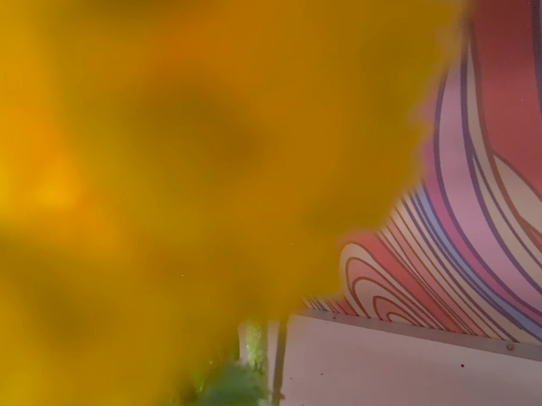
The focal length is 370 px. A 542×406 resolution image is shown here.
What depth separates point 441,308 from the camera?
19.08 inches

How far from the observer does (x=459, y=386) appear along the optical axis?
39.5 cm

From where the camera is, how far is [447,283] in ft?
1.533

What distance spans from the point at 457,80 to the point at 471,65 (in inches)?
0.61

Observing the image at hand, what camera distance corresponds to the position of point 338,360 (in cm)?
48.6

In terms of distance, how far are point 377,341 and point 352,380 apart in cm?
6.5

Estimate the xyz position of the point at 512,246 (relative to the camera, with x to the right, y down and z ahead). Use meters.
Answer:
(0.238, 0.044, 0.408)

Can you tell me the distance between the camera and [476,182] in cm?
40.7

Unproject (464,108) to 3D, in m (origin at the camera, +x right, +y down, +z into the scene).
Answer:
(0.178, -0.080, 0.389)

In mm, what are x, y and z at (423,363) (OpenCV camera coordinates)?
(171, 174, 436)

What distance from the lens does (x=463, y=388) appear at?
39.0 cm

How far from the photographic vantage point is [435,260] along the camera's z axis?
1.530ft

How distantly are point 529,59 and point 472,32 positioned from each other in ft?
0.159

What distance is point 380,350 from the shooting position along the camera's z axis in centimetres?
47.6

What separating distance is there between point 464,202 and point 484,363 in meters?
0.159

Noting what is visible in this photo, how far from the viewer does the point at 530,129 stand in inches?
14.33

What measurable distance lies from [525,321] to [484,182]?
151 millimetres
